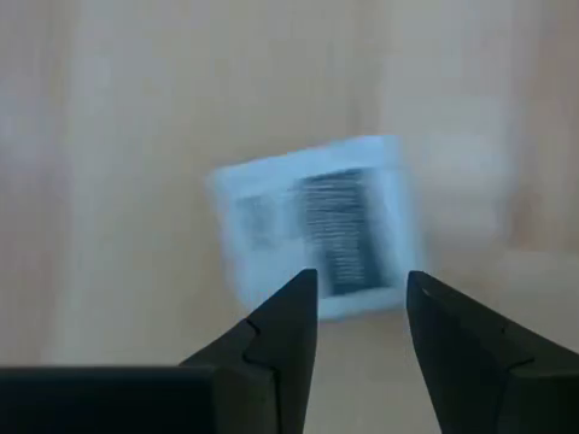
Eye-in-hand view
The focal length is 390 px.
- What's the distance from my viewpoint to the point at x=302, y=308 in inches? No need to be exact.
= 3
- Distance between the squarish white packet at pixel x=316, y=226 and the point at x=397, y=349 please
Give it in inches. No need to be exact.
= 2
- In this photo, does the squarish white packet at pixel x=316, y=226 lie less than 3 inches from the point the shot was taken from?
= no
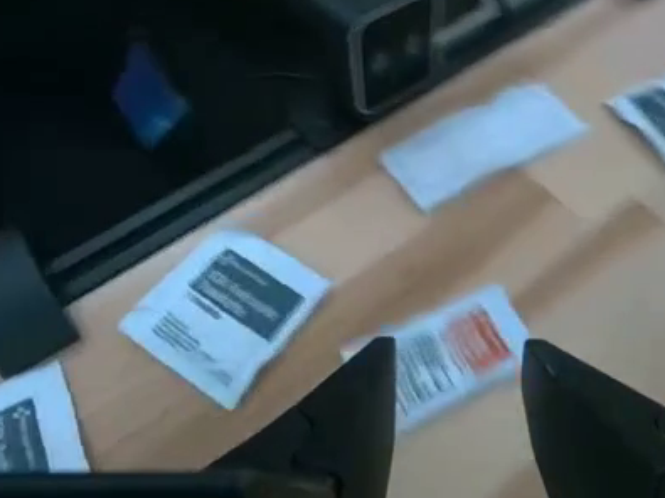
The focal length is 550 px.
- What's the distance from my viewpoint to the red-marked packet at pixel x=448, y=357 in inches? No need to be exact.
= 7
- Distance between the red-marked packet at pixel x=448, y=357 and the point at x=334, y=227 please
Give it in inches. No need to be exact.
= 3
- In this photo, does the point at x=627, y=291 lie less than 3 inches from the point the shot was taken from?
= no
